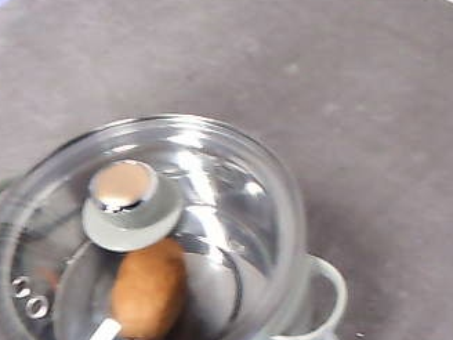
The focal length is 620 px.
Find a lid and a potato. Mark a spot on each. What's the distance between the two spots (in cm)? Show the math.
Lid: at (140, 181), depth ≈ 40.3 cm
Potato: at (149, 289), depth ≈ 46.2 cm
Gap in the image plane ≈ 7.4 cm
Depth gap = 46.2 − 40.3 = 5.9 cm
Straight-line distance = √(gap in the image plane² + depth gap²) = √(7.4² + 5.9²) = 9.5 cm
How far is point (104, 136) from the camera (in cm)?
50.5
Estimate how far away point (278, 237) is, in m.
0.456
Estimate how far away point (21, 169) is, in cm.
69.4
